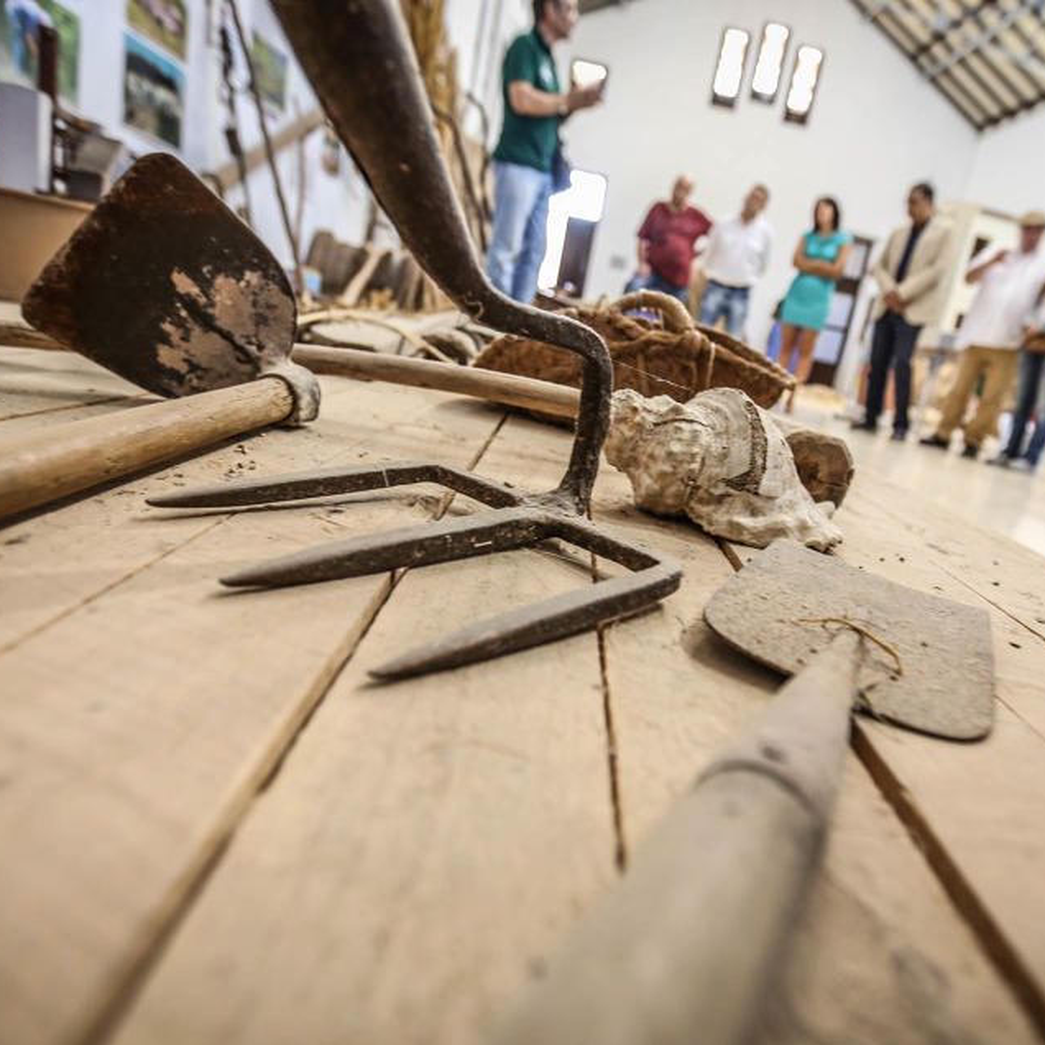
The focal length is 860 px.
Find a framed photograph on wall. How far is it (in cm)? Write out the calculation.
Location: (151, 92)
Endpoints: (133, 35), (171, 145)
Size in the image = sqrt((171 - 133)^2 + (145 - 35)^2) = 116 px
True size ≈ 52.0 cm
Distance from the camera = focal length * true size / size in the image = 860 * 52.0 / 116 = 385.5 cm
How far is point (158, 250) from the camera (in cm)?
139.8
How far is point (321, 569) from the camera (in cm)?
101.9
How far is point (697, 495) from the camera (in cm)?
143.6
